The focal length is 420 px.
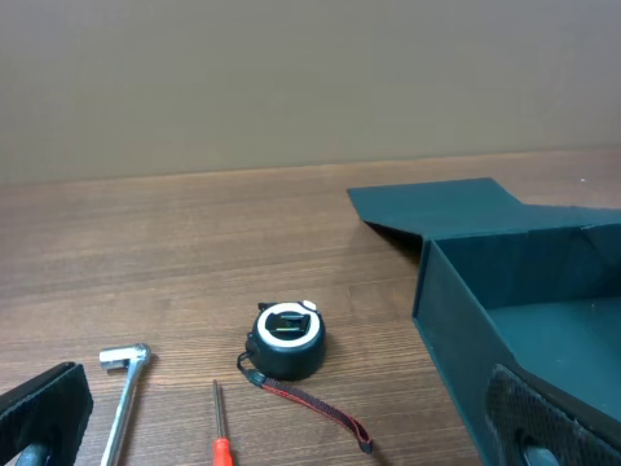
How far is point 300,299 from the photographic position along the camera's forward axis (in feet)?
1.22

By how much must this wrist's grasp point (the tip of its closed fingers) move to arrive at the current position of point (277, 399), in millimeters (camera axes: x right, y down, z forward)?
(-17, 80, 190)

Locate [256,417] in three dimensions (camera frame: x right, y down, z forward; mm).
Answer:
(-35, 121, 274)

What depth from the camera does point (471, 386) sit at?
26.4 cm

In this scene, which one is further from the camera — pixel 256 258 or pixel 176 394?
pixel 256 258

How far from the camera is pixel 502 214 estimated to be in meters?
0.49

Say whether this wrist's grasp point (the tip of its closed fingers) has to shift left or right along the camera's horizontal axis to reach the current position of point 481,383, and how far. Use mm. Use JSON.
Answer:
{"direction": "right", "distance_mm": 106}

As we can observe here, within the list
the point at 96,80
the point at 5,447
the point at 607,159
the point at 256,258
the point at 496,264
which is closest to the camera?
the point at 5,447

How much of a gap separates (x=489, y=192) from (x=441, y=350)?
305mm

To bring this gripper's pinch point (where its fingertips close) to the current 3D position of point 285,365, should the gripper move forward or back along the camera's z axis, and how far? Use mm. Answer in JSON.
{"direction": "forward", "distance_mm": 192}

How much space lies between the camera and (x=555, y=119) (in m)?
0.64

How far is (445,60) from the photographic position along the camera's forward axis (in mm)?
570

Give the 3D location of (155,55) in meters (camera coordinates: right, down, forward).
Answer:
(-0.194, -0.223, 0.516)

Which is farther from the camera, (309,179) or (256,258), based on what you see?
(309,179)

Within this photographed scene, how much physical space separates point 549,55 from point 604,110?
14.2 centimetres

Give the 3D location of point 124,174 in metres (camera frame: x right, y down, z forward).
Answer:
(-0.270, -0.086, 0.598)

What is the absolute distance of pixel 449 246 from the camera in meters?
0.31

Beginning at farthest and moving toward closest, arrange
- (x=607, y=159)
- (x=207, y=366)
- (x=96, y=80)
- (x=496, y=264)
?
(x=607, y=159)
(x=96, y=80)
(x=496, y=264)
(x=207, y=366)

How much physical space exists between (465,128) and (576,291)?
339 mm

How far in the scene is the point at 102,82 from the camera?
525 mm

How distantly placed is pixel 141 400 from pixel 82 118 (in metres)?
0.42

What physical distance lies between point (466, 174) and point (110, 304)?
1.570 ft

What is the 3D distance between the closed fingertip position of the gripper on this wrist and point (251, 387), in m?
0.21

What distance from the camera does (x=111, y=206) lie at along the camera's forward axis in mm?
526

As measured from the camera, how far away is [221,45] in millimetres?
521

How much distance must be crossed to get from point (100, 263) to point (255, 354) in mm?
225

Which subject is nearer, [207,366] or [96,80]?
[207,366]
